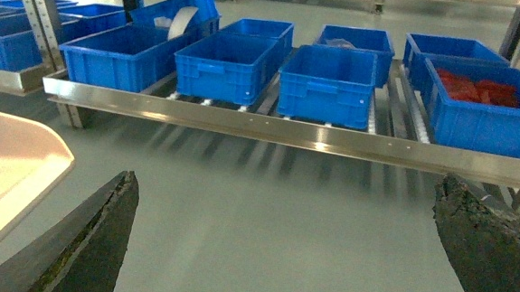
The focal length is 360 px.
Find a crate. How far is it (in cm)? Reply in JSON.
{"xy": [326, 82], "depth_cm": 119.8}
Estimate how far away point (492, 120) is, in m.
1.070
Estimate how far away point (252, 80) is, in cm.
133.2
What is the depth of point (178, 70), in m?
1.388
